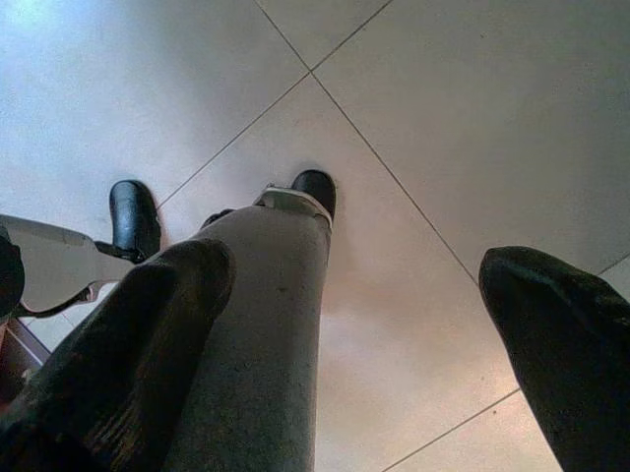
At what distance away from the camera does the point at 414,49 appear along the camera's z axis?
50.0 cm

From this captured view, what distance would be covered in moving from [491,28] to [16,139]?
67.8 cm

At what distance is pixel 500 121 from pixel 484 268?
0.48 metres

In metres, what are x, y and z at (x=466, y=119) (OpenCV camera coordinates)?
(0.194, -0.144, 0.513)

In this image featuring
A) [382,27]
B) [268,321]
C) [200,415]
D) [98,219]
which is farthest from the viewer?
[98,219]

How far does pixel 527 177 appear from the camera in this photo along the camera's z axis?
1.716 ft

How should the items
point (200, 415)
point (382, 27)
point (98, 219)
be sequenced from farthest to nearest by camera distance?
1. point (98, 219)
2. point (382, 27)
3. point (200, 415)

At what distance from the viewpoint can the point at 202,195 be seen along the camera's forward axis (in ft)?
1.91

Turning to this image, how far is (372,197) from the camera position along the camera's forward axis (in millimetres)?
559

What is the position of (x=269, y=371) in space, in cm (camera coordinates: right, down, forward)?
(-1.1, 3.4, 9.8)

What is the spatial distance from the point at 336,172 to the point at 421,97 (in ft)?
0.48

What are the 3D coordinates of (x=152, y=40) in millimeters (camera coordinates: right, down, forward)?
(-220, -257, 535)

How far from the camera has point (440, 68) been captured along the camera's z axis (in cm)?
50.3

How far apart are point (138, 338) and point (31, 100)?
2.216 ft

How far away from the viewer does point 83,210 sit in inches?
23.85

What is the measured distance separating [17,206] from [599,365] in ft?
2.46

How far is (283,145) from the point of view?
55.6 centimetres

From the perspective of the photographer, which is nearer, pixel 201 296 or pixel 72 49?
pixel 201 296

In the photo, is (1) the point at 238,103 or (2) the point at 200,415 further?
(1) the point at 238,103

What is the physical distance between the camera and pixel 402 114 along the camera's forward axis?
517 millimetres

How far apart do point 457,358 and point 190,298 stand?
59.6 centimetres

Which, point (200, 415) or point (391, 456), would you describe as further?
point (391, 456)

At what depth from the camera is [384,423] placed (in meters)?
0.64
